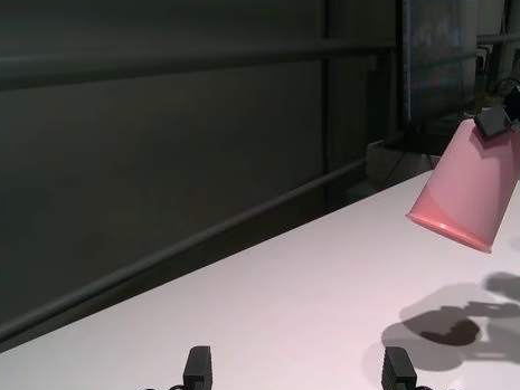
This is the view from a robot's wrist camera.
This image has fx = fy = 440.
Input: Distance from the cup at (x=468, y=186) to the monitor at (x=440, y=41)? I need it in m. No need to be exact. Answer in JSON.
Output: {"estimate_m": 1.02}
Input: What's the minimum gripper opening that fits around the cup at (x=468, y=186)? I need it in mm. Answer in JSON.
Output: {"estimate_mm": 54}
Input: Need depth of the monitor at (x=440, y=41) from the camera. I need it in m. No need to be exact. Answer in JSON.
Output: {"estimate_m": 1.15}
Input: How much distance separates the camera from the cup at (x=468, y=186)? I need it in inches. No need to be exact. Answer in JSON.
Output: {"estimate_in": 12}
